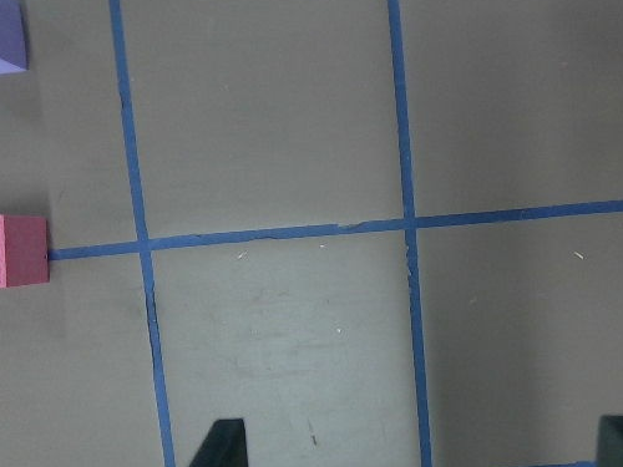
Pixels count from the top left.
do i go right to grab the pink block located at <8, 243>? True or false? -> false
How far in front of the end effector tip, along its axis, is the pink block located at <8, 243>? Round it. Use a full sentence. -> Ignoring sideways offset, the pink block located at <8, 243> is ahead of the fingertips along the approach axis by 12 in.
